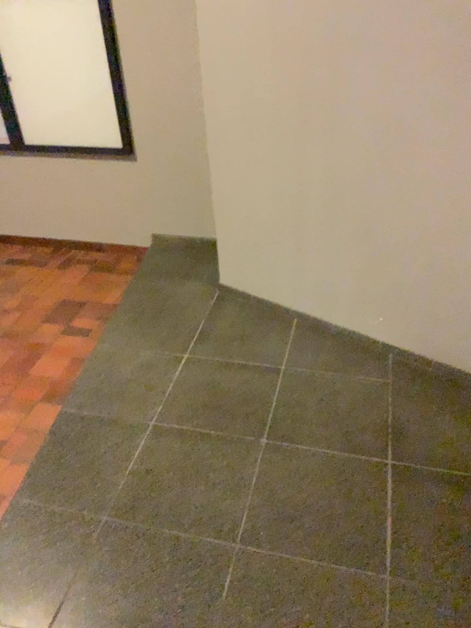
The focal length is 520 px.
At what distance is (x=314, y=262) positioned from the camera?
3061 millimetres

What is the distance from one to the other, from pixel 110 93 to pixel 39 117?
68 centimetres

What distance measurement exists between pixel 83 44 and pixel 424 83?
2458 millimetres

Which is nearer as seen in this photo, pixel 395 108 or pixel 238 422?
pixel 395 108

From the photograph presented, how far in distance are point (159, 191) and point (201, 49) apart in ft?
4.73

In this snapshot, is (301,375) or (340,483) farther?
(301,375)

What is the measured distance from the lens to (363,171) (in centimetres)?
259

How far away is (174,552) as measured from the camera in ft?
6.80

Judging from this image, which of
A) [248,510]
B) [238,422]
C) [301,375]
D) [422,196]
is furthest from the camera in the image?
[301,375]

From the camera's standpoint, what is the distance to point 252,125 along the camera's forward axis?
2848 mm

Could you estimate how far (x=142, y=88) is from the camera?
145 inches

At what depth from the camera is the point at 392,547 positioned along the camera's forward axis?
6.72 ft

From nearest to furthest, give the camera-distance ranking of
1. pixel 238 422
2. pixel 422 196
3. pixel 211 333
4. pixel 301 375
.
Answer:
pixel 422 196 → pixel 238 422 → pixel 301 375 → pixel 211 333

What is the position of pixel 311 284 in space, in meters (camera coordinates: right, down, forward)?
(0.46, -0.14, 3.15)

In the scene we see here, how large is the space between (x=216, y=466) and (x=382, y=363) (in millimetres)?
1132

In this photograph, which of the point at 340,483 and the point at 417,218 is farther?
the point at 417,218

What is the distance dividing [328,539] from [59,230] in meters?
3.55

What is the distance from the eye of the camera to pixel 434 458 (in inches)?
93.8

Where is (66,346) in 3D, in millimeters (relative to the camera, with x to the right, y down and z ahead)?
(-1112, 256, 3465)

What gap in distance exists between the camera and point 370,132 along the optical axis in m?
2.47

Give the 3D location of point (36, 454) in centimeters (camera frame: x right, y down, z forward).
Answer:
(-96, 71, 256)

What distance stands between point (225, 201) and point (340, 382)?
1.30 meters

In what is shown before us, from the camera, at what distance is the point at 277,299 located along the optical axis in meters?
3.38
